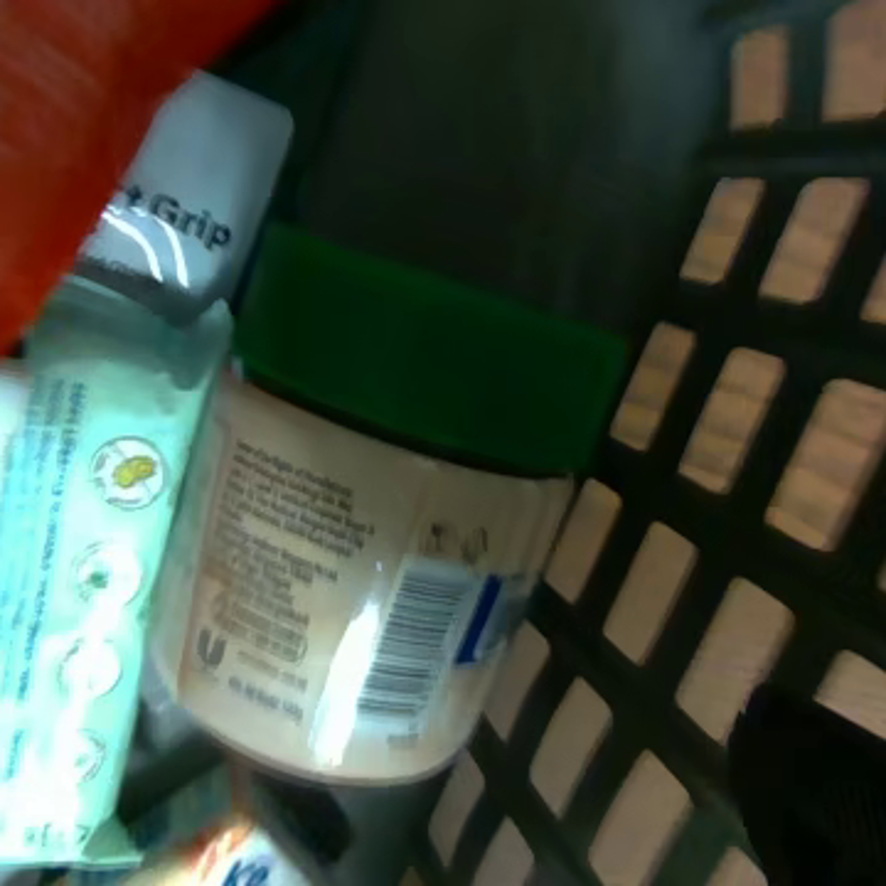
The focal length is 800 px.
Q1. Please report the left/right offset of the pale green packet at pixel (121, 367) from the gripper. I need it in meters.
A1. 0.040 m left

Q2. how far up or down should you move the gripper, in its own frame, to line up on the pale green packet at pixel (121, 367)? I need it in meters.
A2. 0.023 m up

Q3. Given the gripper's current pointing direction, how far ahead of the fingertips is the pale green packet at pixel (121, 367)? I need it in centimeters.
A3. 6.0 cm

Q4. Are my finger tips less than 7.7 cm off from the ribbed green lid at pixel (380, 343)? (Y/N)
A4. Y

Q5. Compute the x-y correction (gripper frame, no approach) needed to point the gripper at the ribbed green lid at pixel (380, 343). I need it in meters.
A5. 0.004 m right, then 0.035 m up

